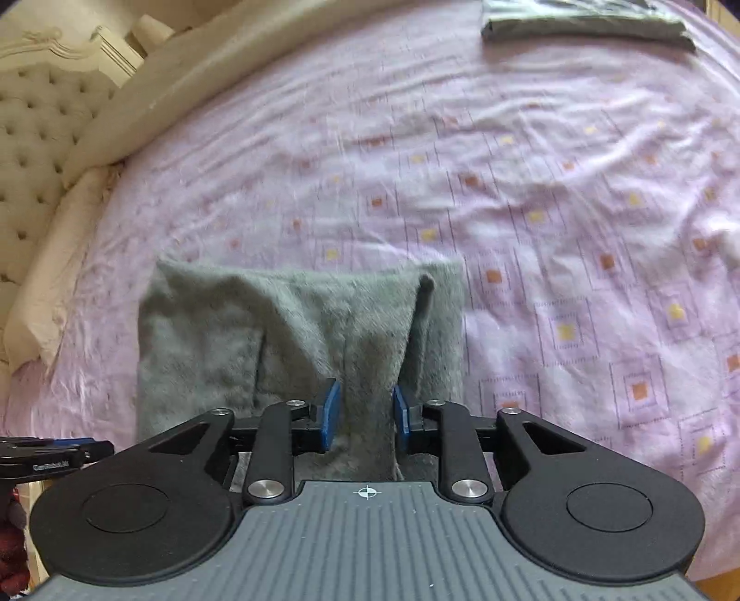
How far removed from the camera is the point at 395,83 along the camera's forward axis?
360 mm

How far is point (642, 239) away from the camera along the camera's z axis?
0.581ft

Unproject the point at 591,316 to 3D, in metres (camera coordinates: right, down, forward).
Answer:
(0.139, 0.005, 0.180)

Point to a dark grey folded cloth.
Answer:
(588,23)

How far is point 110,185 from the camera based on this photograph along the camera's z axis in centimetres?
80.2

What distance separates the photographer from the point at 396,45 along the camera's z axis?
40.8 centimetres

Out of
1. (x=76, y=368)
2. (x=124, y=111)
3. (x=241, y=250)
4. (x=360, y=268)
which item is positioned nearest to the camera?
(x=360, y=268)

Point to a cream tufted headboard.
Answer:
(36, 124)

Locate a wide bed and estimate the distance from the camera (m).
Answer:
(531, 194), 0.226 m

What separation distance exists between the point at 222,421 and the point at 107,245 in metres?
0.747

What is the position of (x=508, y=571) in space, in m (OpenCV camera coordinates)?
(0.021, 0.038, 0.036)

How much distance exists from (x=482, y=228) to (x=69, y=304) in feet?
2.974

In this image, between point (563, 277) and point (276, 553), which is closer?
point (276, 553)

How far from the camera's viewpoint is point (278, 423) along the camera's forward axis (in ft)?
0.277

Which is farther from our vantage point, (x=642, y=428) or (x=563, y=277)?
(x=563, y=277)

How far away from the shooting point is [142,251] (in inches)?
18.63

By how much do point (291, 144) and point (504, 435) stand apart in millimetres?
413

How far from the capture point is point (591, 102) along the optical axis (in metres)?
0.235

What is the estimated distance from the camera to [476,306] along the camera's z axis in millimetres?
217

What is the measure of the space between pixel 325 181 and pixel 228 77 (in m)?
0.582
